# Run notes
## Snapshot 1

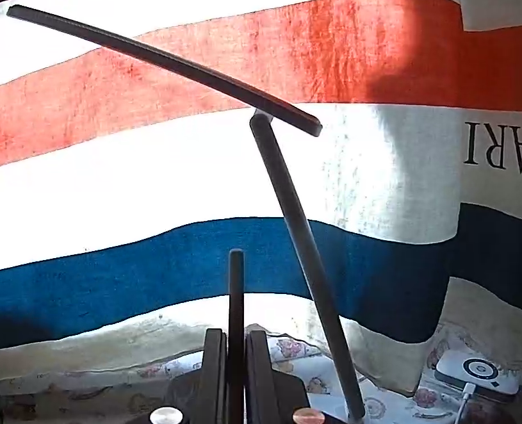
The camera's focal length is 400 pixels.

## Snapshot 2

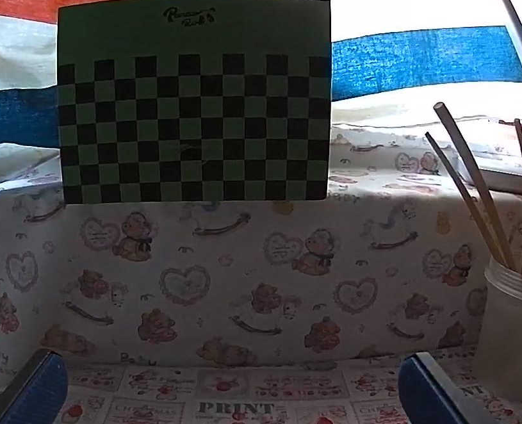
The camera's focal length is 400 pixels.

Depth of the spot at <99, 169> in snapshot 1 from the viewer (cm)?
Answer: 25.7 cm
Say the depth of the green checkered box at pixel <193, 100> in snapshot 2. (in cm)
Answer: 23.0 cm
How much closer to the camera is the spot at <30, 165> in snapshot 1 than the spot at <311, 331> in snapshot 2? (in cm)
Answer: 5.7 cm
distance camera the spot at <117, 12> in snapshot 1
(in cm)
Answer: 22.8 cm
